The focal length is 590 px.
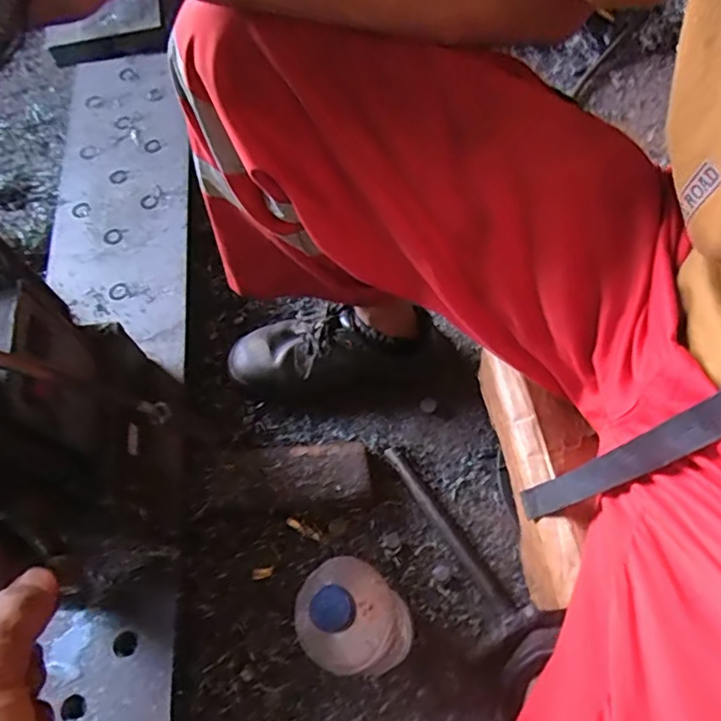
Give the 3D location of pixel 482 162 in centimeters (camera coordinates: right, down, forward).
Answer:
(8.6, -13.9, 41.4)

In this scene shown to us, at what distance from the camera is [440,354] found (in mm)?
800

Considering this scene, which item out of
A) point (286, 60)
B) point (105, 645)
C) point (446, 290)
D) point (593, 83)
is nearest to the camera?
point (286, 60)

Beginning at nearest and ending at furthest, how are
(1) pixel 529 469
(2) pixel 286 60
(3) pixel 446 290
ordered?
(2) pixel 286 60 → (3) pixel 446 290 → (1) pixel 529 469

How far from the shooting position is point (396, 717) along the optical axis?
0.653 m

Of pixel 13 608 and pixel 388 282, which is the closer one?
pixel 13 608

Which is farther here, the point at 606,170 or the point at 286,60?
the point at 606,170

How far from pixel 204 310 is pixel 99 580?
39.2 cm

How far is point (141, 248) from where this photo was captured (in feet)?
2.728

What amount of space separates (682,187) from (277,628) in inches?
23.64

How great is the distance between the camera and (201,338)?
0.841 meters

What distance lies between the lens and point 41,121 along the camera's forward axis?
1081 mm

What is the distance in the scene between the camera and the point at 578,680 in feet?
1.203

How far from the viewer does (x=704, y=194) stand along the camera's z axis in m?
0.321

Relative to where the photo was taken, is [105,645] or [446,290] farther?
[105,645]

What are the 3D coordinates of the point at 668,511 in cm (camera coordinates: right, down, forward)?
(21.0, 10.3, 40.2)

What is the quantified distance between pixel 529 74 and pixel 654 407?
0.802 feet

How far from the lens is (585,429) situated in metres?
0.544

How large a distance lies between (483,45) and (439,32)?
0.108 ft

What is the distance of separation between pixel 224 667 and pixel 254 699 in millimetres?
48

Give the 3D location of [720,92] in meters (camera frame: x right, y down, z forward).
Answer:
(0.175, -0.131, 0.287)

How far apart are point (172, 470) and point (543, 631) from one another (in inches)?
18.03

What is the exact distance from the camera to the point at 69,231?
32.97 inches
